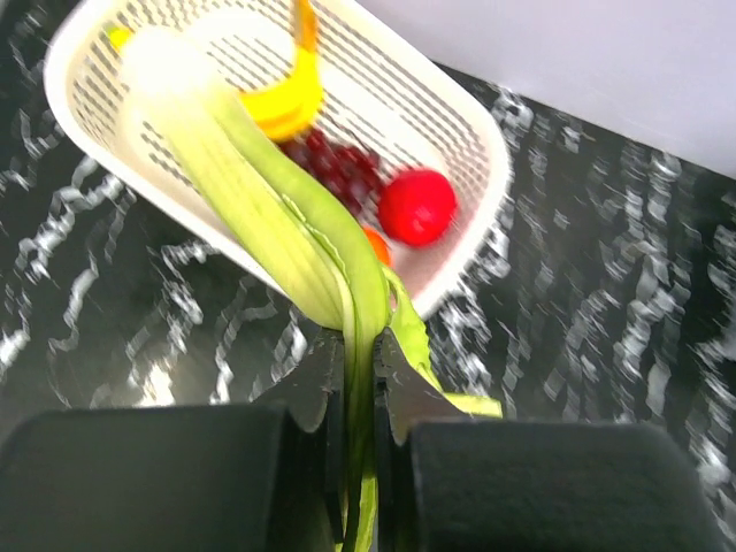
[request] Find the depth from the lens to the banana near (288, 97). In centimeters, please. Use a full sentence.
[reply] The distance from the camera to the banana near (288, 97) is 39.5 cm.
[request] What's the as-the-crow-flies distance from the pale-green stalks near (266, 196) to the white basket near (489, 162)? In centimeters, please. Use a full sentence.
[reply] The segment joining the pale-green stalks near (266, 196) and the white basket near (489, 162) has a length of 30.8 cm.
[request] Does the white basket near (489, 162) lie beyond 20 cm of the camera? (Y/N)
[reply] Y.
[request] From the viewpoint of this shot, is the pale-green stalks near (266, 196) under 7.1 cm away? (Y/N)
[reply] N.
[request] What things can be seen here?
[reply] A white basket, a banana, dark red grapes, a round red item, a bit of something orange, a long pale-green vegetable and a black gripper on a dark marbled surface.
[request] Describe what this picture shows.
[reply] A black gripper holds a leafy, pale-green vegetable over a white basket of fruit on a black surface with white marbling.
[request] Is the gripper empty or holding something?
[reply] Holding something
